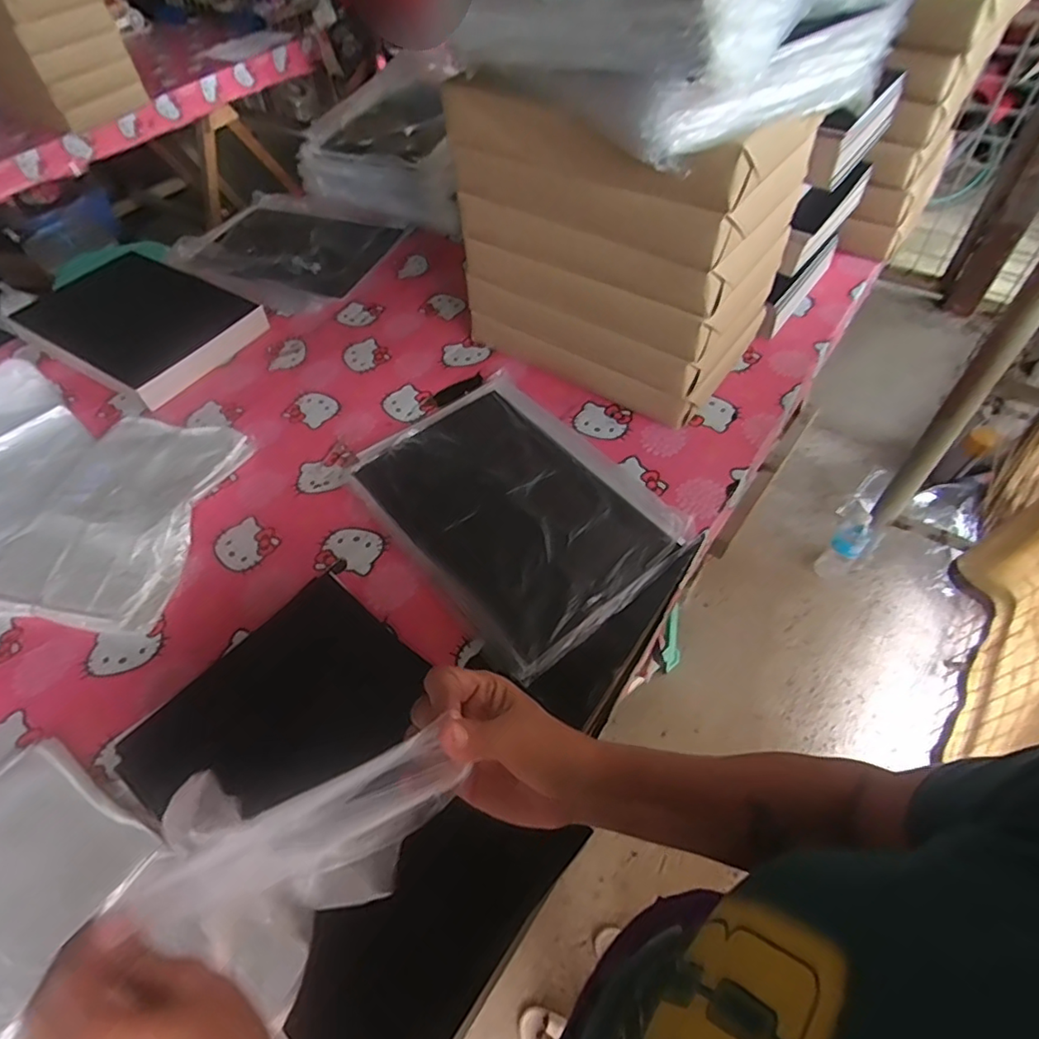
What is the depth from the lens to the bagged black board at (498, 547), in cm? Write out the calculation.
Edges: (416, 422), (588, 638)
Actual size parallel to the image plane ≈ 36.3 cm
Size in the image = √((588 - 416)² + (638 - 422)²) = 276 px
Focal length ≈ 590 px
Distance from the camera = focal length · actual size / size in the image = 590 · 36.3 / 276 = 77.6 cm
